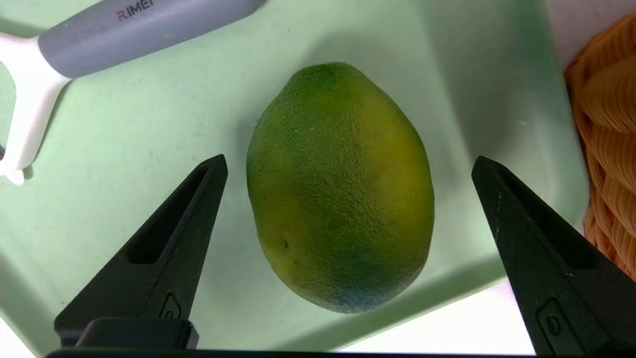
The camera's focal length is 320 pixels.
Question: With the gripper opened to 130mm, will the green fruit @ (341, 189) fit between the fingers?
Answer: Yes

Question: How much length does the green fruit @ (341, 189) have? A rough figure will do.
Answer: About 79mm

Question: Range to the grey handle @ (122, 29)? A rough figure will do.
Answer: About 113mm

